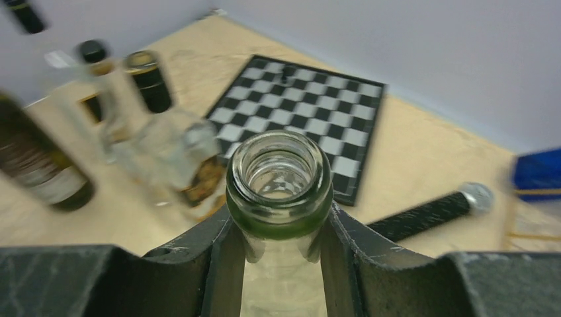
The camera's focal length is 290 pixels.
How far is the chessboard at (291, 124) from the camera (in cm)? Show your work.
Physical size ≈ 31.1 cm
Endpoints: (215, 103), (370, 146)
Size in pixels = √((370 − 215)² + (146 − 103)²) = 161 px
Distance from the camera = focal length × physical size ÷ size in pixels = 290 × 31.1 ÷ 161 = 56.0 cm
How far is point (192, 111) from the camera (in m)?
0.59
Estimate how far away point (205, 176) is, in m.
0.32
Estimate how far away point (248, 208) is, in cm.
7.8
